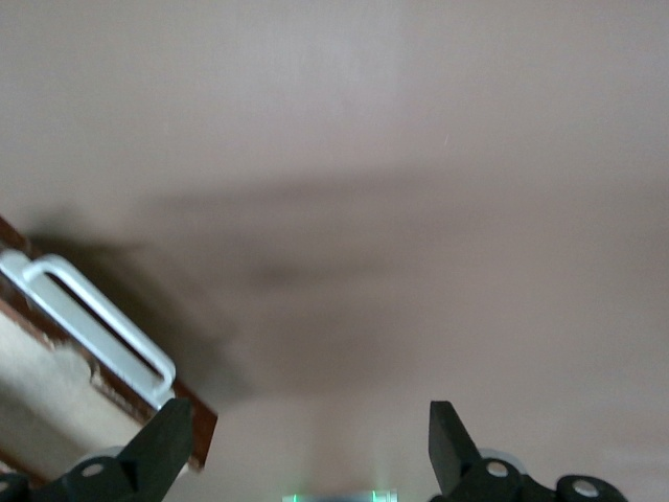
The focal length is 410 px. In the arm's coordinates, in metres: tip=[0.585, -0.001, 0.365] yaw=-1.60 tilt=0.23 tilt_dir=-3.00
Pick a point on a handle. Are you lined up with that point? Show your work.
Handle: pixel (99, 324)
Where the gripper would land: (313, 186)
Error right in the image ≈ -0.214 m
Error up in the image ≈ -0.102 m
Image right, in the arm's axes = (cos(yaw), sin(yaw)) = (cos(-1.60), sin(-1.60)) = (-0.029, -1.000)
Image up, in the arm's axes = (-sin(yaw), cos(yaw)) = (1.000, -0.029)
Move = error right × image right + error up × image up = -0.214 × (-0.029, -1.000) + (-0.102) × (1.000, -0.029) = (-0.096, 0.217) m
Target = tip + move = (0.585, -0.001) + (-0.096, 0.217) = (0.489, 0.216) m
Length of the move = √((-0.096)² + 0.217²) = 0.237 m
Lined up (within 0.02 m)? 0.237 ≥ 0.02, so no
